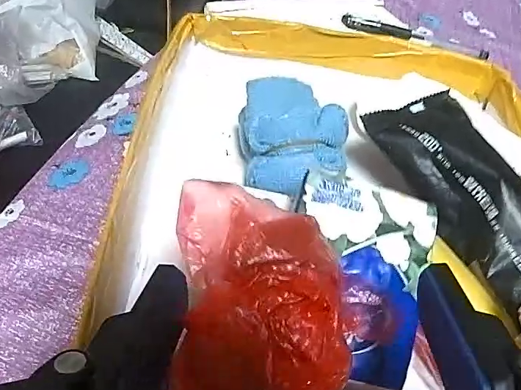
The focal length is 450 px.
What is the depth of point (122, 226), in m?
0.161
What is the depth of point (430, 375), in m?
0.164
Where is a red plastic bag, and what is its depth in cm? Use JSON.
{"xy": [260, 358], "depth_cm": 9.3}
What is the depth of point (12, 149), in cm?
62.5
